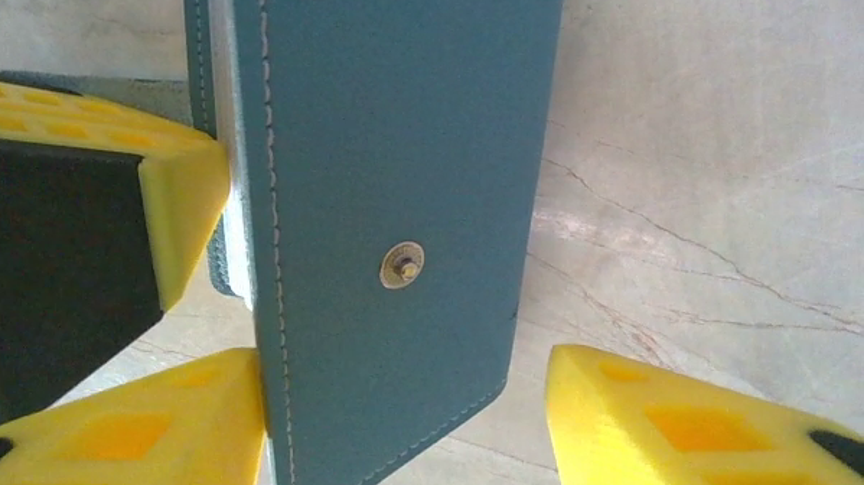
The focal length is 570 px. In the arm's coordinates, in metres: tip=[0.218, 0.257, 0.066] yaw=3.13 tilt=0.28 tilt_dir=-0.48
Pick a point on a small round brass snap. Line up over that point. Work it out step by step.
Small round brass snap: at (403, 266)
Where the gripper would land: (418, 339)
Error right in the image ≈ -0.002 m
Error up in the image ≈ 0.015 m
Image right, in the arm's axes = (cos(yaw), sin(yaw)) = (cos(3.13), sin(3.13)) = (-1.000, 0.012)
Image up, in the arm's axes = (-sin(yaw), cos(yaw)) = (-0.012, -1.000)
Move = error right × image right + error up × image up = -0.002 × (-1.000, 0.012) + 0.015 × (-0.012, -1.000) = (0.002, -0.015) m
Goal = tip + move = (0.218, 0.257) + (0.002, -0.015) = (0.220, 0.242) m
Length of the move = √(0.002² + (-0.015)²) = 0.015 m
Lined up already (within 0.02 m)? 0.015 < 0.02, so yes
